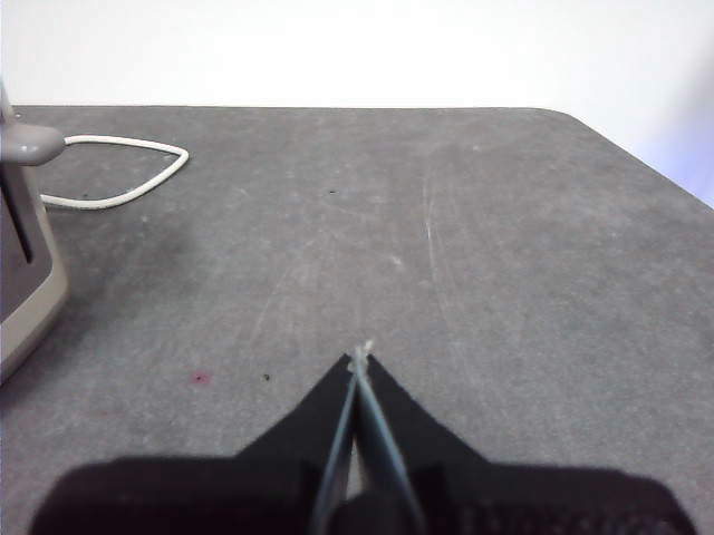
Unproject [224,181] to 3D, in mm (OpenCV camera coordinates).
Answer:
(-140, -84, 500)

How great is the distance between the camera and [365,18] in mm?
663

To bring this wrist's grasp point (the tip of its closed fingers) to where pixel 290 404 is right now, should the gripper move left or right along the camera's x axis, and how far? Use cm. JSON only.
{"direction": "left", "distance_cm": 4.0}

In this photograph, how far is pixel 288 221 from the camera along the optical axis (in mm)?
438

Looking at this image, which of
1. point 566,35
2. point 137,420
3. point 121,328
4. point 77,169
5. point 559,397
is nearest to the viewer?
point 137,420

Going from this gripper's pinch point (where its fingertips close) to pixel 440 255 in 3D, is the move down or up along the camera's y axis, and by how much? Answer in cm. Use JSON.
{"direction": "up", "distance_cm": 3.4}

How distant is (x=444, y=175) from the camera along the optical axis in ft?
1.766

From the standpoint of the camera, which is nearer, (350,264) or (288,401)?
(288,401)

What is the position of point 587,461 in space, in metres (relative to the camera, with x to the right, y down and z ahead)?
(0.109, 0.097, 0.249)

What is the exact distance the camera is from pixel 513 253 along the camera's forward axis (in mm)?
411

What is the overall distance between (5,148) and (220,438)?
16.5 cm

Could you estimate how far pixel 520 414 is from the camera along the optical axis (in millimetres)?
272

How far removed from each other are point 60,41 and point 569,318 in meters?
0.679

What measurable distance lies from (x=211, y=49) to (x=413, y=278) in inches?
18.70

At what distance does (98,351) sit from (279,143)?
14.36 inches

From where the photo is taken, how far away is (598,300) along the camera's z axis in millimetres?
362

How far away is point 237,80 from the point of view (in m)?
0.687

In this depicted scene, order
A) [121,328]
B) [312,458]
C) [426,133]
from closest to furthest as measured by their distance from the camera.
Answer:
[312,458] < [121,328] < [426,133]

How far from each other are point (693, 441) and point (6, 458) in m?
0.339

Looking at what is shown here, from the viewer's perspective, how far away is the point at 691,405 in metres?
0.283

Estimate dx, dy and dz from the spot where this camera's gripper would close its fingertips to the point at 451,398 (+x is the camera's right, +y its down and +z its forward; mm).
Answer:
(47, 47, 144)

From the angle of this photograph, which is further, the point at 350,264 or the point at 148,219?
the point at 148,219

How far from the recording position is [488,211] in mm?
473

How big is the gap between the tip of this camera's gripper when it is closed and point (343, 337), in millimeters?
183

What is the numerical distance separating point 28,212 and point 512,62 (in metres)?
0.650

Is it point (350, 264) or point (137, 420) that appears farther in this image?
point (350, 264)

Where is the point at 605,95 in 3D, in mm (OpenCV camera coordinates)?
(357, -255, 754)
